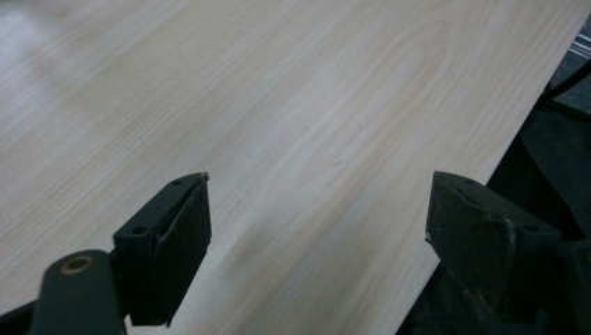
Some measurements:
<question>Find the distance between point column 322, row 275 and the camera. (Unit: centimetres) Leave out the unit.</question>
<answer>12.3</answer>
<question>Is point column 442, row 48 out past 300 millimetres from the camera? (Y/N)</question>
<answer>N.</answer>
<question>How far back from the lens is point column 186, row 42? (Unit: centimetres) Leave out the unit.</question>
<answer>17.2</answer>
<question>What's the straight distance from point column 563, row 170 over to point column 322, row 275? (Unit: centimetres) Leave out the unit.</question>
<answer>21.6</answer>
